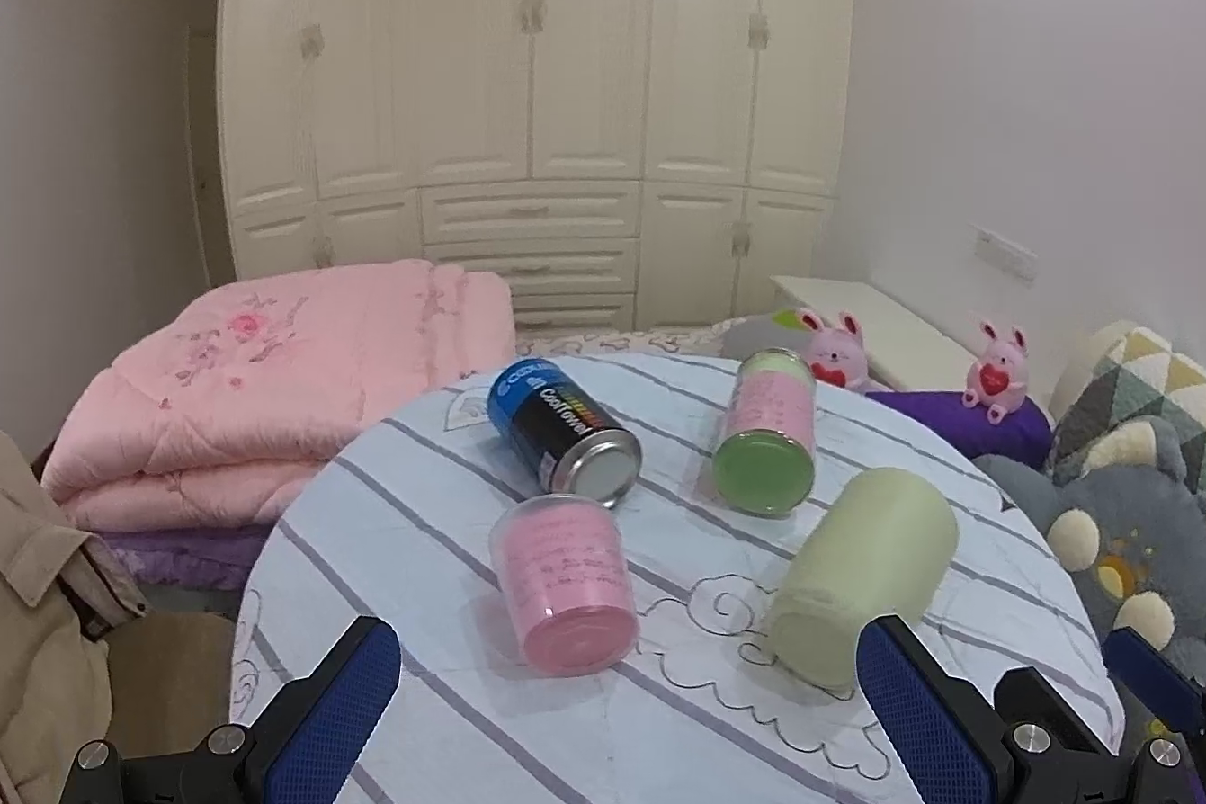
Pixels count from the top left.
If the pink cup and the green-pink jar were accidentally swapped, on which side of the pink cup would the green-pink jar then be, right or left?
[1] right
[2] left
[2] left
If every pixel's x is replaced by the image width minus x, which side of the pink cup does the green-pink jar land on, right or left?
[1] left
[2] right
[1] left
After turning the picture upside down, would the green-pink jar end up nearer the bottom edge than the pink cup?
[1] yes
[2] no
[1] yes
